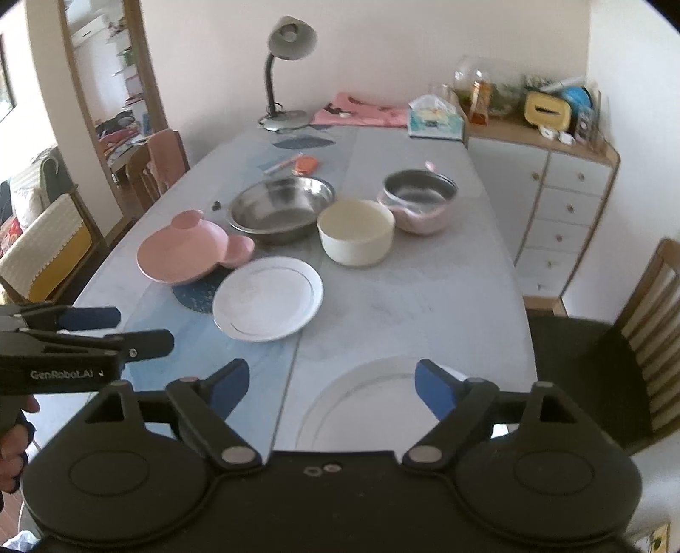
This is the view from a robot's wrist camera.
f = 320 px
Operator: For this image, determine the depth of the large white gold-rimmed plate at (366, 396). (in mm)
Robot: Approximately 303mm.
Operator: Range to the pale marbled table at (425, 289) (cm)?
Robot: I'd say 42cm.
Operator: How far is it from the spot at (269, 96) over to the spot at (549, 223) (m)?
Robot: ~1.10m
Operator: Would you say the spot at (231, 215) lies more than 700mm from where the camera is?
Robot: no
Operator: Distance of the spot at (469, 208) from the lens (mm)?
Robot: Its depth is about 554mm.
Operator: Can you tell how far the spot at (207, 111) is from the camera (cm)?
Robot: The spot at (207, 111) sits about 117cm away.
